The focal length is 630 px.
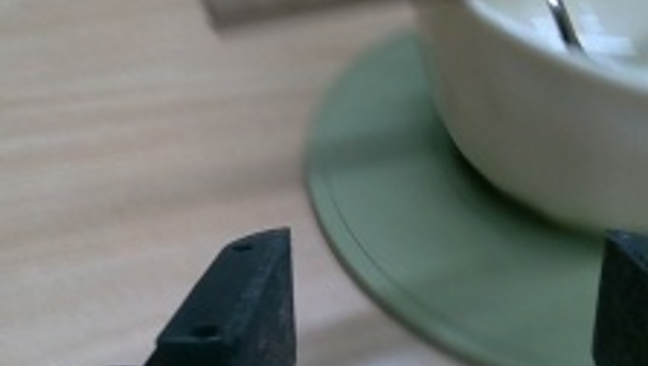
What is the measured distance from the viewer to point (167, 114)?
205mm

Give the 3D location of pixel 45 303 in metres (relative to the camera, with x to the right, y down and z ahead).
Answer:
(-0.067, 0.030, 0.156)

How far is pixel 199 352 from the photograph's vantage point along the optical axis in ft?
0.23

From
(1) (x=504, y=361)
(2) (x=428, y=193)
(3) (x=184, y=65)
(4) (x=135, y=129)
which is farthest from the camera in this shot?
(3) (x=184, y=65)

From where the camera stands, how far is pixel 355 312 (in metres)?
0.15

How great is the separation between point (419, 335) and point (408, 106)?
83mm

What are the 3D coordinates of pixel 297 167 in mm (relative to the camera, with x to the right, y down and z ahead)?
(-7, -4, 190)

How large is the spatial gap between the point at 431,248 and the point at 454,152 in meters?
0.04

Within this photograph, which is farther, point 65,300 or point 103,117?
point 103,117

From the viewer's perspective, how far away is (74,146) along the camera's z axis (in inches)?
7.68

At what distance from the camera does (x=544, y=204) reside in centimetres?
14.8

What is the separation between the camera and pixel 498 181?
155mm

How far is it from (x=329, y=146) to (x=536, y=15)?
7.9 cm

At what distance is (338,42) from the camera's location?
23.5 centimetres

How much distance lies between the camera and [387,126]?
0.20 m

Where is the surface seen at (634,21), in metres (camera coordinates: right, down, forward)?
(0.099, -0.051, 0.197)

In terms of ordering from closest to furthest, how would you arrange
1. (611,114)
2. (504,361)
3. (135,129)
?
(611,114), (504,361), (135,129)

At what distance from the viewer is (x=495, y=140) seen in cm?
14.1

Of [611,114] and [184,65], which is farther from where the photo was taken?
[184,65]

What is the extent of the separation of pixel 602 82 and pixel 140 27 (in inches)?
6.96

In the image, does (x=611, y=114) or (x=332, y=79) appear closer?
(x=611, y=114)

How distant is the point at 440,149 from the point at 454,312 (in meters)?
0.06

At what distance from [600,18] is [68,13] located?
0.19 metres
